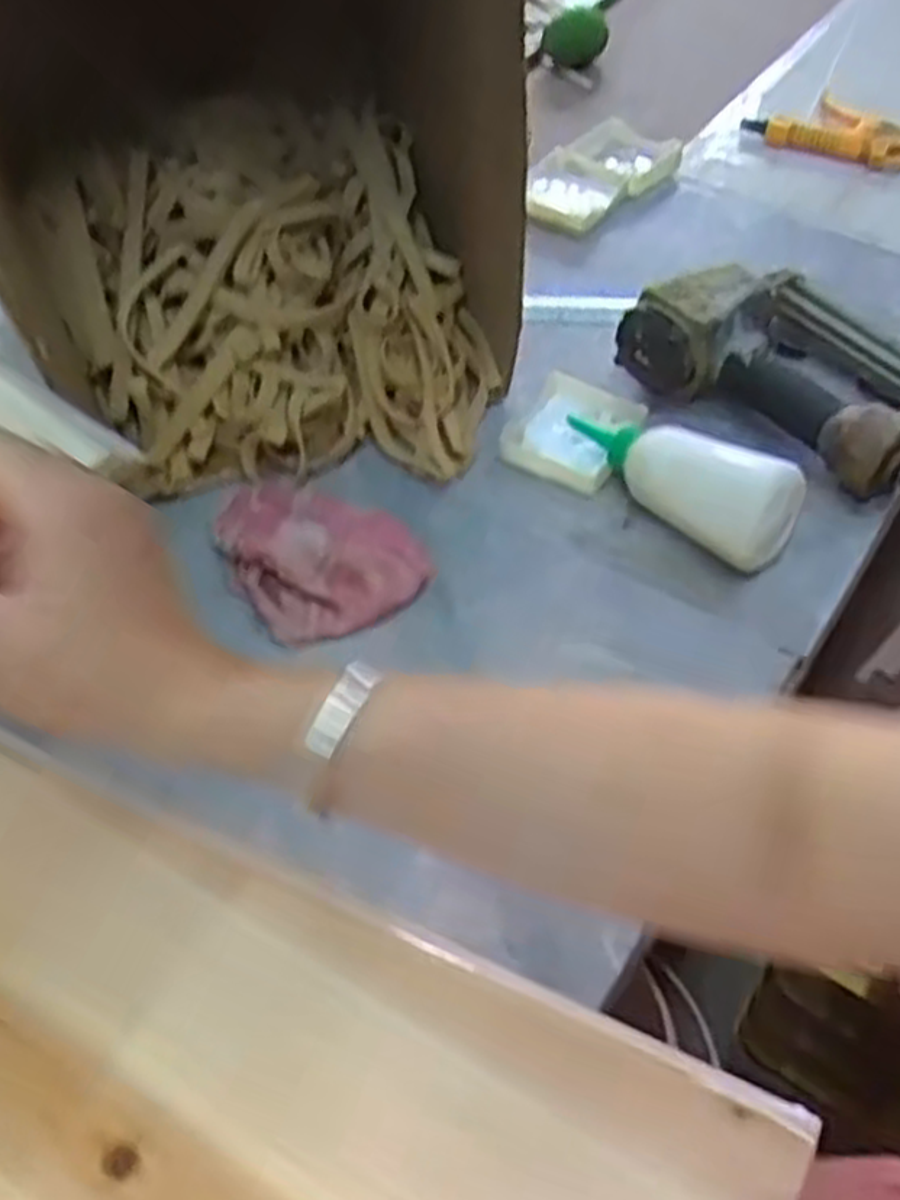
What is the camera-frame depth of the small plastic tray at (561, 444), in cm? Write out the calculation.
Opposite edges: (502, 430), (610, 473)
Actual size across the line of sight ≈ 7.4 cm
Size in the image = √((610 − 502)² + (473 − 430)²) = 116 px
Focal length ≈ 1070 px
Depth = focal length × actual size / size in the image = 1070 × 7.4 / 116 = 68.3 cm
